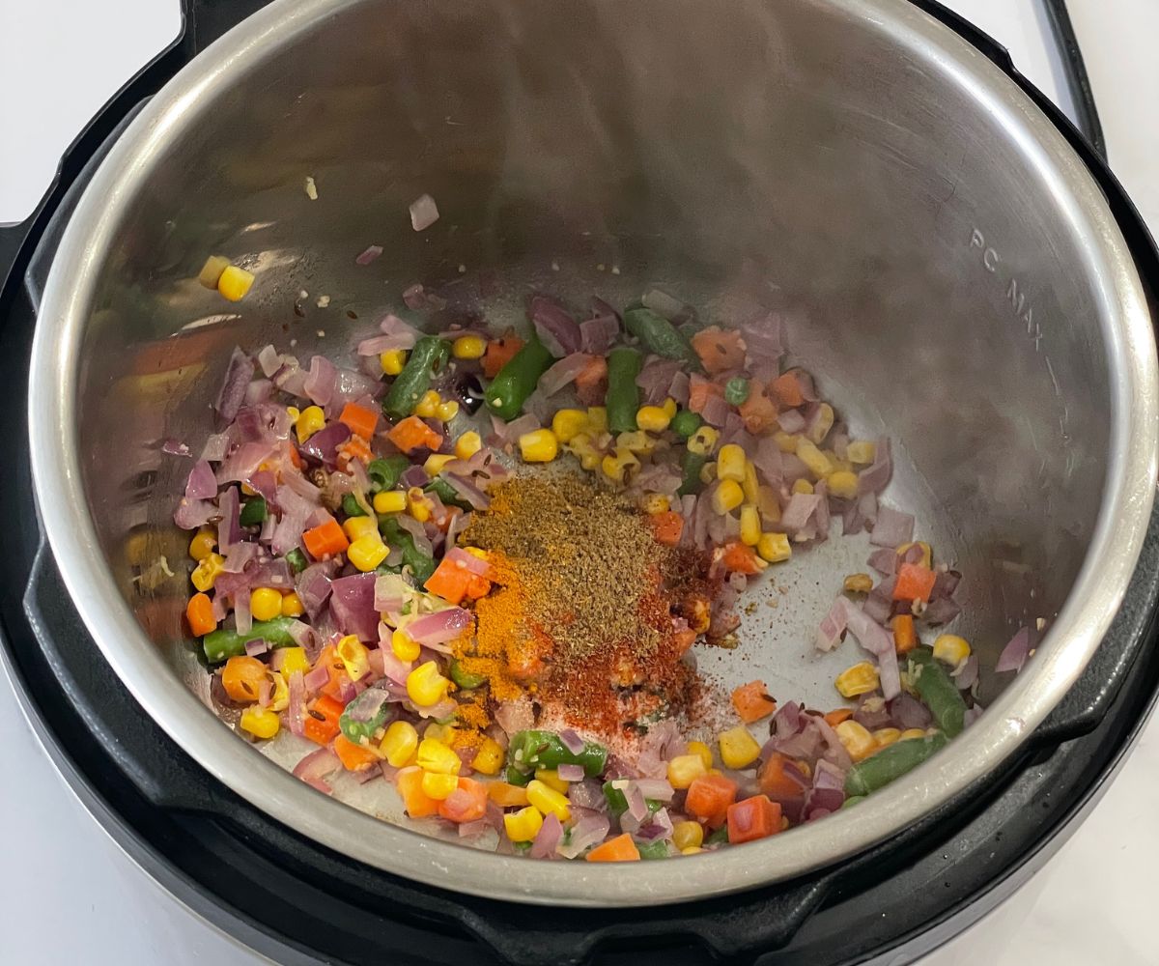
I need the width of the green bean piece at pixel (x=552, y=752). Use cm. Use a full sentence. -> The green bean piece at pixel (x=552, y=752) is roughly 0.8 cm across.
I need the width of the ground spice mound. Use cm. Use a full sentence. -> The ground spice mound is roughly 6.8 cm across.
What's the z-distance of the green bean piece at pixel (x=552, y=752) from the camera? Use cm. Use a full sentence. -> Measured from the camera, the green bean piece at pixel (x=552, y=752) is 40.4 cm away.
Give me the range from the camera to the ground spice mound. Use cm. Use a full sentence. -> From where the picture was taken, the ground spice mound is about 42.8 cm away.
How long is the green bean piece at pixel (x=552, y=752) physically? Use cm. Use a full sentence. -> The span of the green bean piece at pixel (x=552, y=752) along its longest direction is 2.3 cm.
